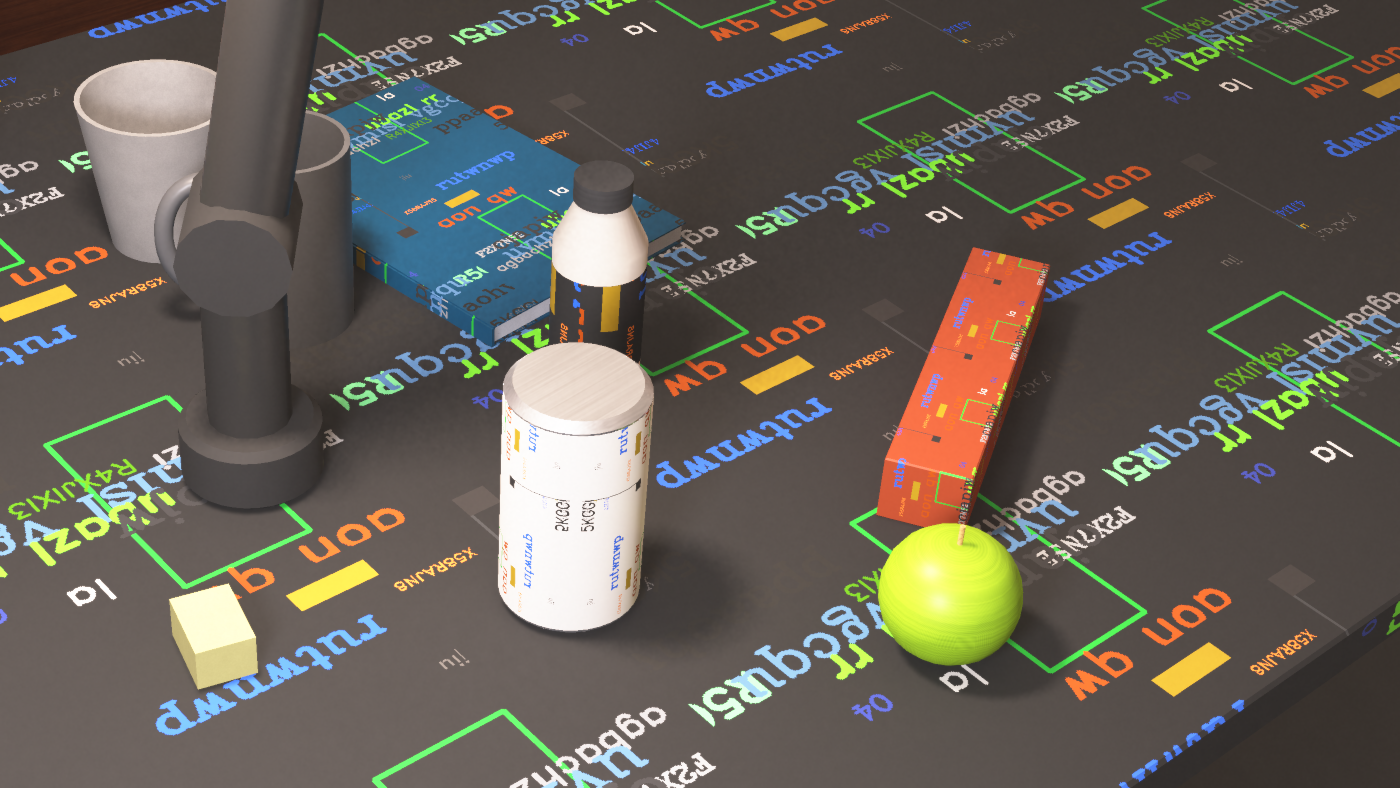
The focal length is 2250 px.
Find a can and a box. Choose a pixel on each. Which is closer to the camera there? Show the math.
Can: pixel (573, 485), depth ≈ 97.7 cm
Box: pixel (963, 392), depth ≈ 114.4 cm
Depths: 97.7 < 114.4
Answer: can
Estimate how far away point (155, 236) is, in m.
1.161
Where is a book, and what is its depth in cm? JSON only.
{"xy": [463, 208], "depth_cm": 129.3}
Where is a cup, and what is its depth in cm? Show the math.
Location: (144, 158)
Opposite edges: (122, 252), (148, 60)
Size in pixels = sqrt((148 - 122)^2 + (252 - 60)^2) = 194 px
Physical size ≈ 10.8 cm
Depth = focal length * physical size / size in pixels = 2250 * 10.8 / 194 = 125.3 cm
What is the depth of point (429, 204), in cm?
129.3
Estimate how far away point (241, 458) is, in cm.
106.5
